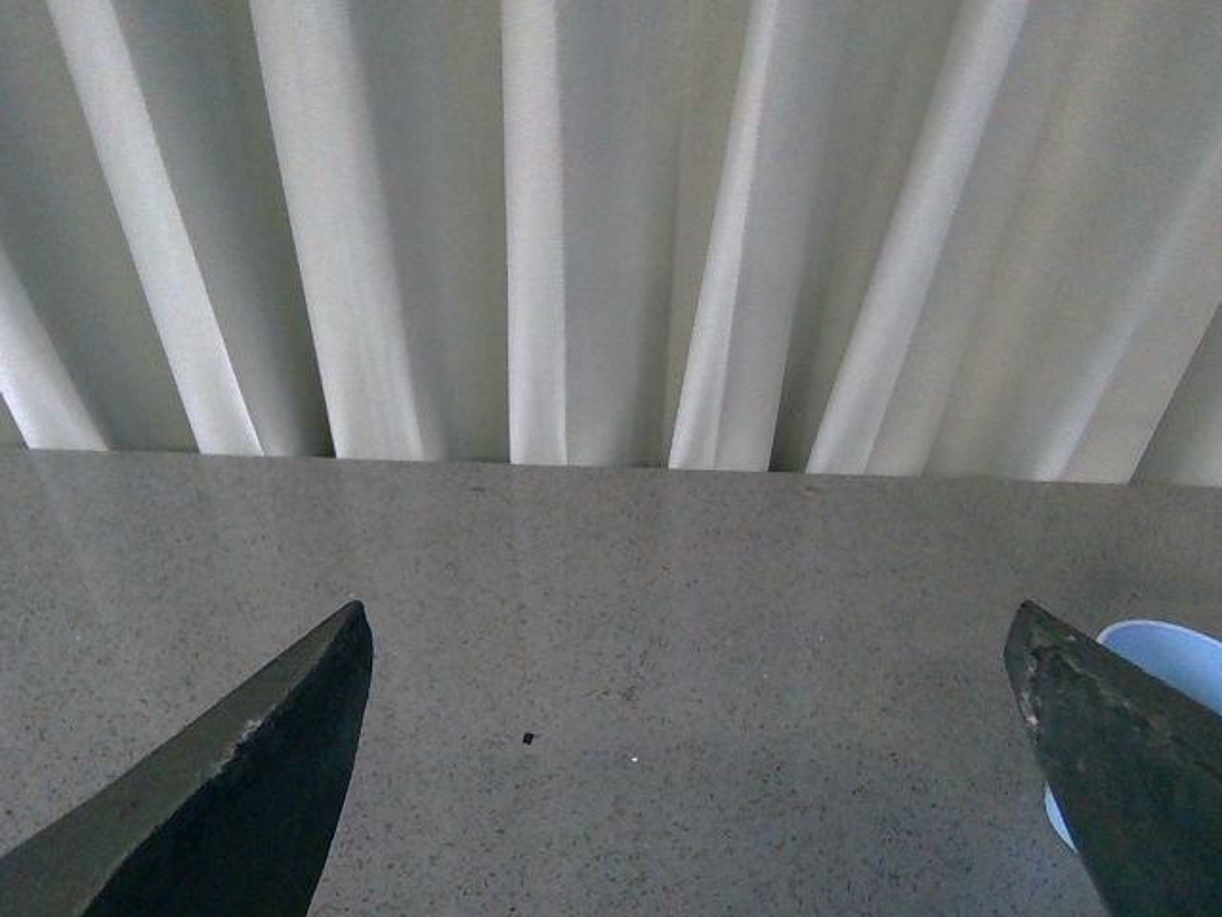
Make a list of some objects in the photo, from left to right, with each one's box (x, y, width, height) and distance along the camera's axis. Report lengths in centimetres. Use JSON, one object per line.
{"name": "white curtain", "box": [0, 0, 1222, 485], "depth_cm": 51.7}
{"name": "light blue cup", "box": [1044, 619, 178, 231], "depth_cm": 34.0}

